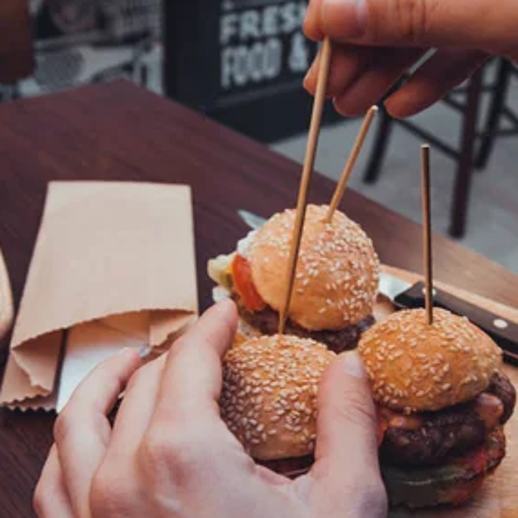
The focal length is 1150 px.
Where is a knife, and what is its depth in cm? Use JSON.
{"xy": [500, 331], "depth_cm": 50.1}
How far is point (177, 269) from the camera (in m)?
0.531
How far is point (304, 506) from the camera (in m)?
0.336
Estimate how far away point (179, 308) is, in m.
0.505
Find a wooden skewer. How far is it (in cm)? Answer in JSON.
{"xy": [311, 142], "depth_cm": 42.4}
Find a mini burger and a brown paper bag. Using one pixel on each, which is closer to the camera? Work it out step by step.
Mini burger: at (437, 406), depth ≈ 43.1 cm
Brown paper bag: at (100, 275), depth ≈ 51.9 cm
Comparison: 43.1 < 51.9
Closer to the camera: mini burger
